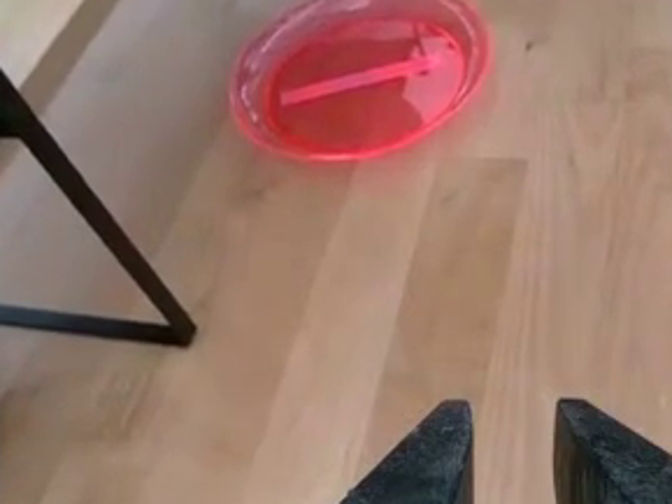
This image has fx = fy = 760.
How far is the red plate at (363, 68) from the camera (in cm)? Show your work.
Real size ≈ 15.8 cm
Edge pixels: (236, 112), (484, 30)
Size in the image = sqrt((484 - 236)^2 + (112 - 30)^2) = 261 px
Depth = focal length * real size / size in the image = 760 * 15.8 / 261 = 46.0 cm
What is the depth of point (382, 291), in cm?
36.5
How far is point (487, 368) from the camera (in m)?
0.332
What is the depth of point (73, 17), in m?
0.272
